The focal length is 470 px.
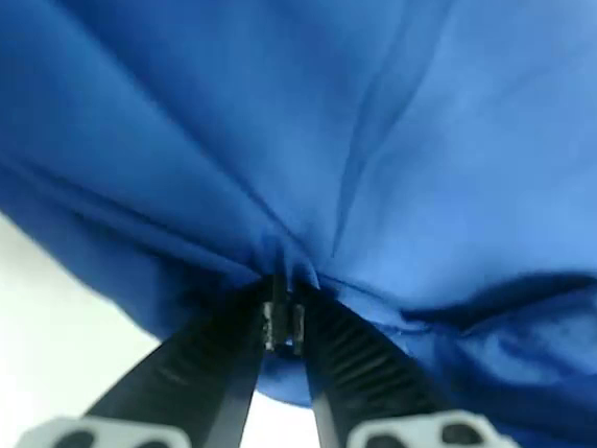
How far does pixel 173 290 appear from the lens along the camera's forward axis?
0.134 meters

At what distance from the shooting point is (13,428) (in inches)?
6.47

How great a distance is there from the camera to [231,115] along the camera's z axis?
0.369ft

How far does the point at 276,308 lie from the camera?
122 millimetres

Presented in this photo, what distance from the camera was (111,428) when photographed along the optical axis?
0.075 metres

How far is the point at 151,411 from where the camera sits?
0.274ft

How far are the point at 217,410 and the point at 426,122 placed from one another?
2.99 inches

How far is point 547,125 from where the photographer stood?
0.105 meters

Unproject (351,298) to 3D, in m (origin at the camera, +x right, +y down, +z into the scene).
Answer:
(0.015, 0.021, 0.133)

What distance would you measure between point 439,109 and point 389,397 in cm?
6.4

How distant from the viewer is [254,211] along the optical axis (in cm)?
12.3

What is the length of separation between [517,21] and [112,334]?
13.3 cm

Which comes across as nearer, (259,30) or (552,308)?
(259,30)

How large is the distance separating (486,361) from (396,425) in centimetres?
7.2

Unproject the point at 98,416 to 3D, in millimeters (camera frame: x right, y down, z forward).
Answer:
(-34, 33, 82)

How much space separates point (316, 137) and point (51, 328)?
0.319ft

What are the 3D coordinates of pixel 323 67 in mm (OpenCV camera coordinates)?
(6, -35, 105)

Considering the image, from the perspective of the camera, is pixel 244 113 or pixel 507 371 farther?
pixel 507 371

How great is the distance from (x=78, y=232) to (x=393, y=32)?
0.094 m

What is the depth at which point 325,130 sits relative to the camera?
0.370ft

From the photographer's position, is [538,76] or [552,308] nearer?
[538,76]
